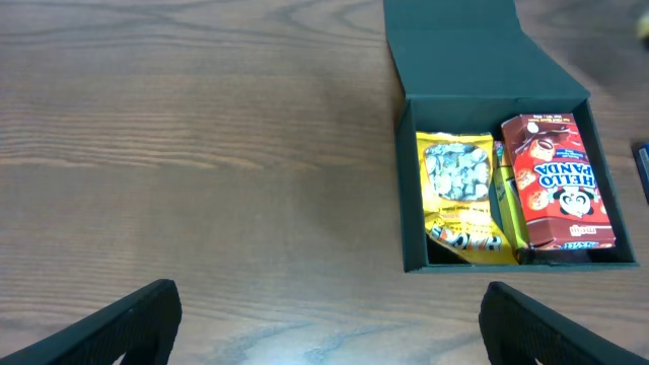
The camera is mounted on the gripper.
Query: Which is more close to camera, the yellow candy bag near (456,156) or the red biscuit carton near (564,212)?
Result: The red biscuit carton is the nearer one.
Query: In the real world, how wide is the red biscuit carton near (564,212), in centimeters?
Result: Just about 7.1 cm.
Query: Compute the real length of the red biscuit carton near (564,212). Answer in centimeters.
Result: Estimated 14.4 cm.
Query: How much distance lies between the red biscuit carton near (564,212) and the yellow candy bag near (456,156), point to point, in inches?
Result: ~4.7 in
